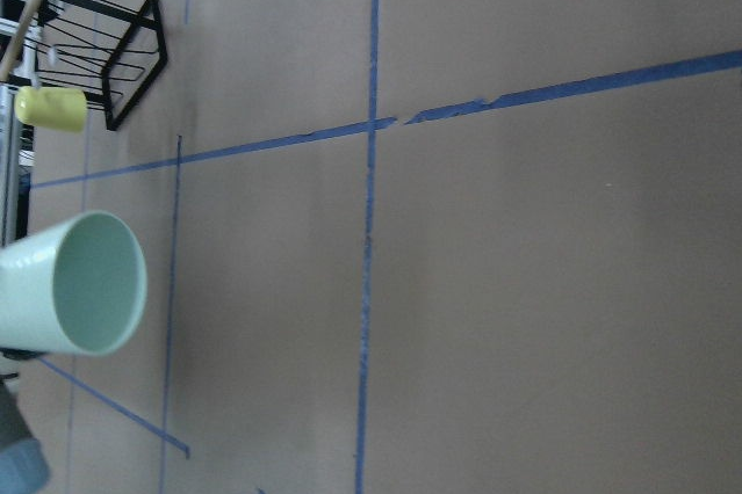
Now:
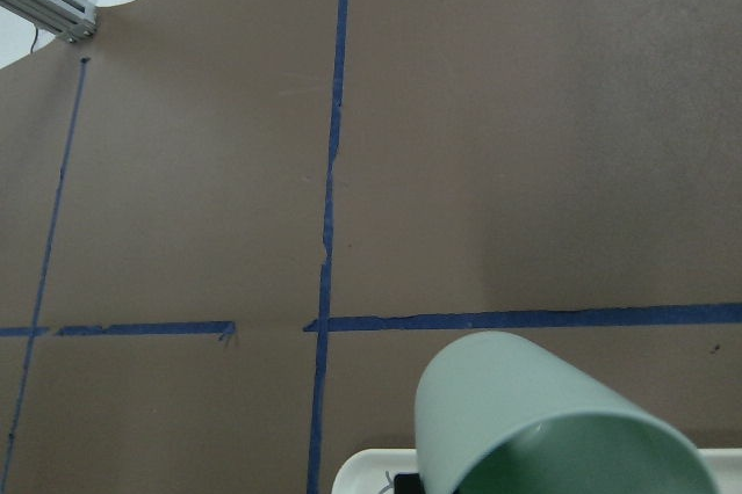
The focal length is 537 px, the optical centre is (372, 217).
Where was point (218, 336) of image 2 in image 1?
[727, 74]
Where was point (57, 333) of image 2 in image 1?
[412, 120]
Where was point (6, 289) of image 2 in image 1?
[321, 88]
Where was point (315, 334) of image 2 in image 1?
out of view
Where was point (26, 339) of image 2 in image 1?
[364, 135]
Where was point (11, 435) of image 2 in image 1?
[365, 237]
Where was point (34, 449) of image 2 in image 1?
[403, 248]
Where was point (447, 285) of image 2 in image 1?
out of view
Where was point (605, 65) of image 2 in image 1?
out of view
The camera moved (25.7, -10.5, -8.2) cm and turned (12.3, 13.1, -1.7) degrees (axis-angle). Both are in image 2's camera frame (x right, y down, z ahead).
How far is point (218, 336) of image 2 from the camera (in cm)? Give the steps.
Same point in image 1: (727, 74)
Lens distortion: small
Without the rotation = (727, 74) rotated by (-12.3, -13.1, 1.7) degrees = (566, 209)
Shift in x = 566 - 218 = 348 px
Pixels from centre = 566 - 372 = 194 px
Depth = (focal length * move right - pixels from centre * move ahead) / shift = (537 * 25.7 - 194 * (-8.2)) / 348 = (13800.9 - (-1590.8)) / 348 = 15391.7 / 348 = 44.2 cm
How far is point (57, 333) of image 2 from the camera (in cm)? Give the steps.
Same point in image 1: (412, 120)
Lens distortion: small
Without the rotation = (412, 120) rotated by (-12.3, -13.1, 1.7) degrees = (289, 236)
Shift in x = 289 - 57 = 232 px
Pixels from centre = 289 - 372 = -83 px
Depth = (focal length * move right - pixels from centre * move ahead) / shift = (537 * 25.7 - (-83) * (-8.2)) / 232 = (13800.9 - 680.6) / 232 = 13120.3 / 232 = 56.6 cm
